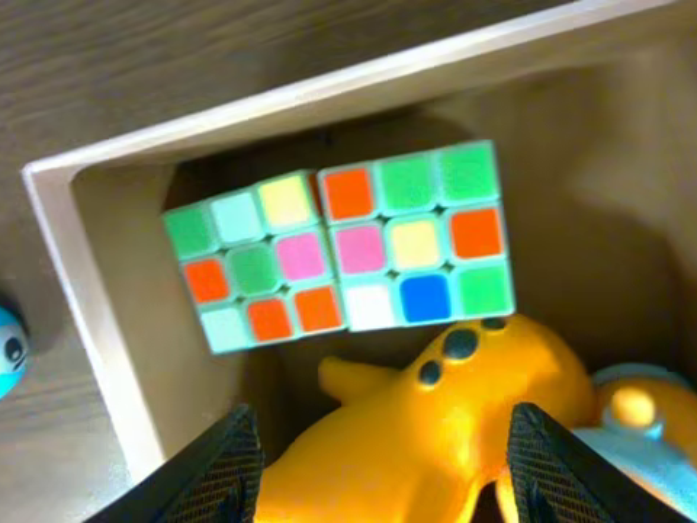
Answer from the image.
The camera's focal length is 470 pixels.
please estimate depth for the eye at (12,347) 0.242 m
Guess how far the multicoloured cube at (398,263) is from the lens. 0.156 m
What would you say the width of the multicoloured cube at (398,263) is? 0.055 m
